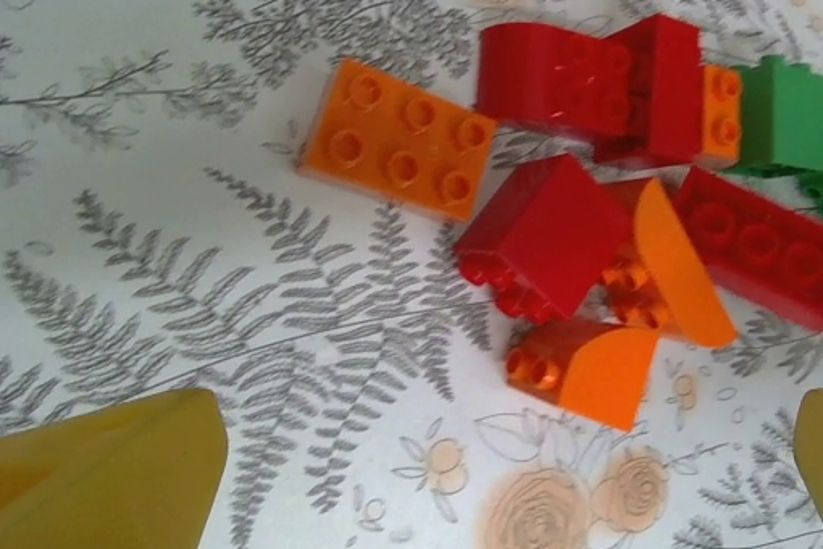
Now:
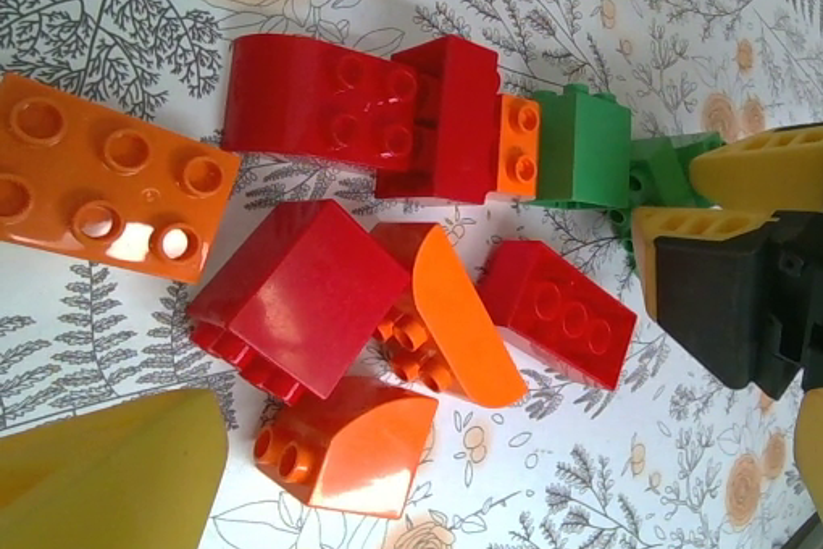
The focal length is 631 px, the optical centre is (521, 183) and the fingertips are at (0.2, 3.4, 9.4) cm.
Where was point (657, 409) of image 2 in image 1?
out of view
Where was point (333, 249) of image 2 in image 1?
[571, 193]
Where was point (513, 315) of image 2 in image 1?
[724, 257]
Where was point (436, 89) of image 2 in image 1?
[647, 62]
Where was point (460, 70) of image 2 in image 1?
[668, 43]
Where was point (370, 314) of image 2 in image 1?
[601, 250]
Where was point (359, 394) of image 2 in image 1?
[590, 325]
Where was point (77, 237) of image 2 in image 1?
[389, 180]
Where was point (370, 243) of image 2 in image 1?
[599, 190]
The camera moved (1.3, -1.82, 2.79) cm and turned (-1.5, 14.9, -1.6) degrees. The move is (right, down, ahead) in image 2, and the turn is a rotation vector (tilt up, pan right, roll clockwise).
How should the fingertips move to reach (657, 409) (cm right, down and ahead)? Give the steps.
In image 1: out of view, so can't triangulate
Estimated depth: about 29.7 cm
Right of the camera = (x - centre x) * depth / focal length = (657 - 521) * 29.7 / 631 = 6.4 cm
Down from the camera = (y - centre y) * depth / focal length = (409 - 183) * 29.7 / 631 = 10.6 cm
Offset = (right, down, depth) - fingertips = (6.4, 10.6, 29.7) - (0.2, 3.4, 9.4) = (6.2, 7.2, 20.3) cm
Would closing now pinch that exact spot? no
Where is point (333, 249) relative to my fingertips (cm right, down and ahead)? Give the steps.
In image 1: (571, 193)
Lens distortion: small
Without the rotation = (571, 193) rotated by (1.5, -14.9, 1.6) degrees = (405, 175)
Parallax in y = 175 - 249 = -74 px
Pixels from centre = 175 - 183 = -8 px
Depth = (focal length * move down - pixels from centre * move ahead) / parallax = (631 * (-1.82) - (-8) * 2.79) / (-74) = (-1148.42 - (-22.32)) / (-74) = -1126.1 / (-74) = 15.2 cm
Right of the camera = (x - centre x) * depth / focal length = (333 - 521) * 15.2 / 631 = -4.5 cm
Down from the camera = (y - centre y) * depth / focal length = (249 - 183) * 15.2 / 631 = 1.6 cm
Offset = (right, down, depth) - fingertips = (-4.5, 1.6, 15.2) - (0.2, 3.4, 9.4) = (-4.7, -1.8, 5.8) cm
Would closing now pinch that exact spot? no
